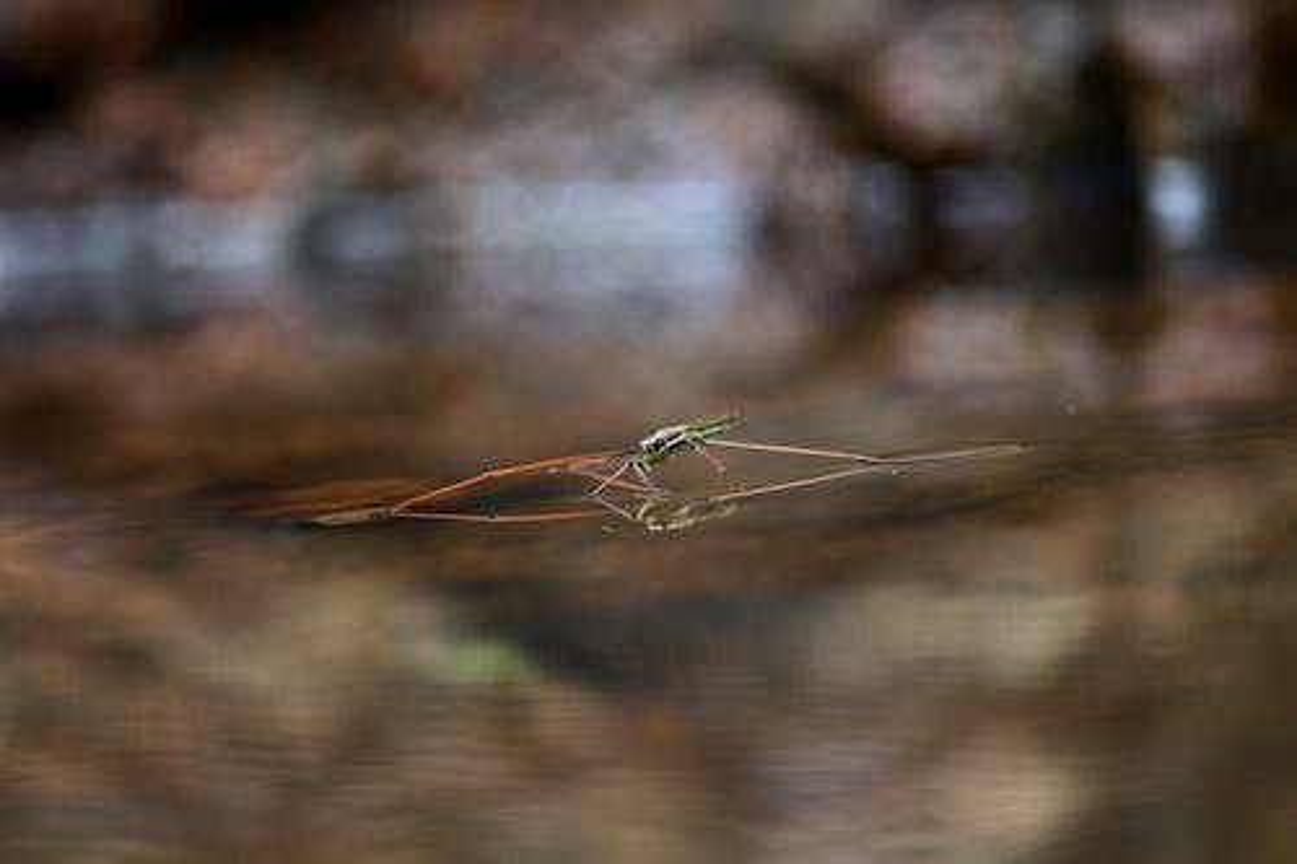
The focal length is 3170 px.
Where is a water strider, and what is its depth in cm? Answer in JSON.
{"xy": [642, 468], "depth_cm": 12.1}
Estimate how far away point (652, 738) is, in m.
0.09
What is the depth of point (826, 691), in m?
0.09
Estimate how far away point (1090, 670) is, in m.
0.09
